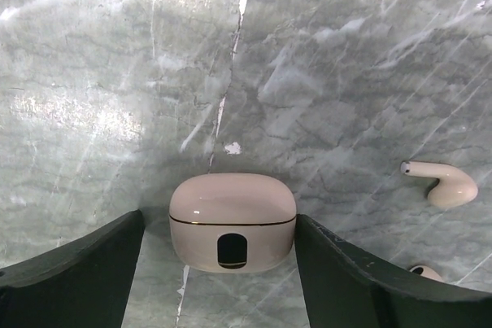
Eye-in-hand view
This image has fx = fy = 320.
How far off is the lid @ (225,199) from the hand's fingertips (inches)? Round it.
about 1 in
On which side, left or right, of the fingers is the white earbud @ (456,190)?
right
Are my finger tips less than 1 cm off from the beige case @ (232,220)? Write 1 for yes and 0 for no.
0
